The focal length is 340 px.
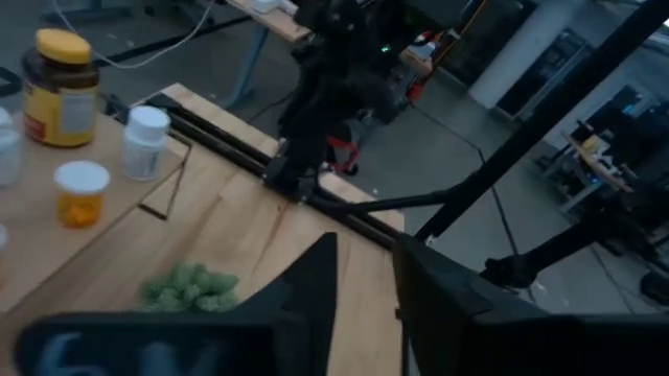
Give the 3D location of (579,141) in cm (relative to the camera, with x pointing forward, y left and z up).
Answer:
(535.0, -387.7, 79.6)

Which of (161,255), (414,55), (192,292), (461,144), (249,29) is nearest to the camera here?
(192,292)

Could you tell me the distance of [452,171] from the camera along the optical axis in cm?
405.6

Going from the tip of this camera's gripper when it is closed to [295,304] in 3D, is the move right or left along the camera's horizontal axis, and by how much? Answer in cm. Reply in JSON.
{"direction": "left", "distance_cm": 1.8}

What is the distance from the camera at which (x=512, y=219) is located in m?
3.94

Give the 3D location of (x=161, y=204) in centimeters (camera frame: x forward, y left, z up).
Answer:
(63.8, 33.2, -2.4)

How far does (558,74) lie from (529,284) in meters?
6.36

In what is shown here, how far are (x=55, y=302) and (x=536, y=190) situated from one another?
5986mm

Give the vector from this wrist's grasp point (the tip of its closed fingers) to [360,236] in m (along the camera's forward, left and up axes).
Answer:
(0.766, -0.050, -0.098)

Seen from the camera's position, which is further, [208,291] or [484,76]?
[484,76]

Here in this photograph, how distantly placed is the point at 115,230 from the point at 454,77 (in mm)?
6443

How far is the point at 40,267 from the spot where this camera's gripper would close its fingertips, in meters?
0.38

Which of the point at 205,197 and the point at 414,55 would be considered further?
the point at 414,55

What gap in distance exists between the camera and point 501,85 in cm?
588.2

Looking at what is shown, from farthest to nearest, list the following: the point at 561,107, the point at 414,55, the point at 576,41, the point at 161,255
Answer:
1. the point at 576,41
2. the point at 414,55
3. the point at 561,107
4. the point at 161,255

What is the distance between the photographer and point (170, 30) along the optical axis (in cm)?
294.5

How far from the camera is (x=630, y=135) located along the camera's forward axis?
16.503 feet

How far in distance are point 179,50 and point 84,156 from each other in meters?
2.75

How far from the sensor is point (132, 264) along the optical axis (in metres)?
0.53

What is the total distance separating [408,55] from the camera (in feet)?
7.38

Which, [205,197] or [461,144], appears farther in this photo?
[461,144]

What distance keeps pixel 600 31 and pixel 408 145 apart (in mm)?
4215

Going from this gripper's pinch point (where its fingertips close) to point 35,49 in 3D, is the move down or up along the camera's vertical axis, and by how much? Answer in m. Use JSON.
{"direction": "up", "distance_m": 0.181}

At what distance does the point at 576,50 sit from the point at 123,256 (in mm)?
7068

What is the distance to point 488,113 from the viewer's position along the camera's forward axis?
6.70 meters

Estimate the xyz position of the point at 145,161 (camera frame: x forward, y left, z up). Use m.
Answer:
(0.448, 0.254, 0.040)

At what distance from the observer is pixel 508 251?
3351mm
